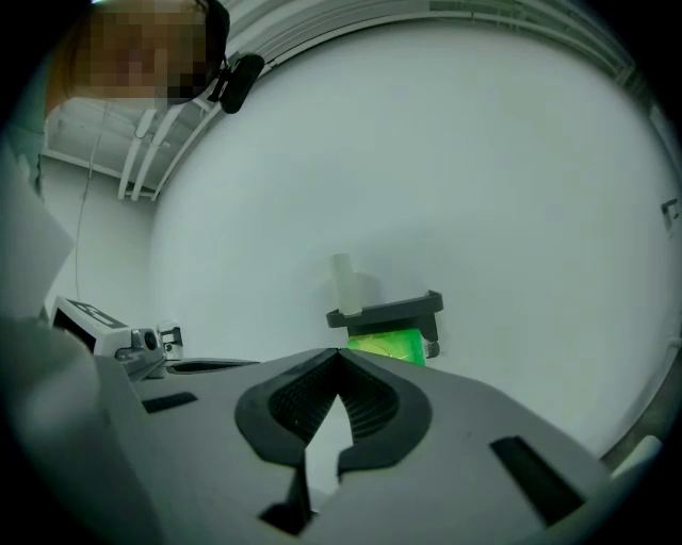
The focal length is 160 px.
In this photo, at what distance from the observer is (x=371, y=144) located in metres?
0.325

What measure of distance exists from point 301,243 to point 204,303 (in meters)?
0.539

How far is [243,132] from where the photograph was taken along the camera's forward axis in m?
0.544

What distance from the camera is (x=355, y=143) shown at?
0.340 meters

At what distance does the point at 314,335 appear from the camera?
0.351 m

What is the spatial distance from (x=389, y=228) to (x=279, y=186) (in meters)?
0.329

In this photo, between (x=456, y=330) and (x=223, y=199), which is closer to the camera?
(x=456, y=330)

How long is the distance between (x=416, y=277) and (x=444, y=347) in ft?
0.485

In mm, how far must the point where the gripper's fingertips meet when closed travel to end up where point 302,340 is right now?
295

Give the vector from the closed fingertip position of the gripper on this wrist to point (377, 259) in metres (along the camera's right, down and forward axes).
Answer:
(0.084, -0.071, 0.205)

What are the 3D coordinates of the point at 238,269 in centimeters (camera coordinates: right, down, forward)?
(-31.8, 0.6, 45.8)

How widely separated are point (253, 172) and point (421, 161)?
1.703 feet

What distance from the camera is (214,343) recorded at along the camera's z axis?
508mm

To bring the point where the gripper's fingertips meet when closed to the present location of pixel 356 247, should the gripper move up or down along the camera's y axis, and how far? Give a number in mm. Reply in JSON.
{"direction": "up", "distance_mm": 96}

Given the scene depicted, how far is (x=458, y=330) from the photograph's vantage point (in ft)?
0.808

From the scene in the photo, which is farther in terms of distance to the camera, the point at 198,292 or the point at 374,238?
the point at 198,292

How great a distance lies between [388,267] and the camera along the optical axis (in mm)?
302

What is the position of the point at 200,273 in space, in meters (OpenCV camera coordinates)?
(-0.591, 0.021, 0.563)

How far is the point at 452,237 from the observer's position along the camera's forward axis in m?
0.260

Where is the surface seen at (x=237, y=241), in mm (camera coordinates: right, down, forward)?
(-332, -88, 469)

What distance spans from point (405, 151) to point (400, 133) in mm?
60

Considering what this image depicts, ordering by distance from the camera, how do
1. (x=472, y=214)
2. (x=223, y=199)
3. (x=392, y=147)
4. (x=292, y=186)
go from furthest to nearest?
1. (x=223, y=199)
2. (x=292, y=186)
3. (x=392, y=147)
4. (x=472, y=214)

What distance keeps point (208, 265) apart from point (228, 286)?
0.587 feet

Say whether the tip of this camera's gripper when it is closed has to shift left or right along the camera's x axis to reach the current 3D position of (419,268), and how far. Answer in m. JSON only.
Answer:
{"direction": "right", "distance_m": 0.157}

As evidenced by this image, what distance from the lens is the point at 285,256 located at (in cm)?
39.2

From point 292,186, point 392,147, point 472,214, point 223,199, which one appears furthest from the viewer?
point 223,199
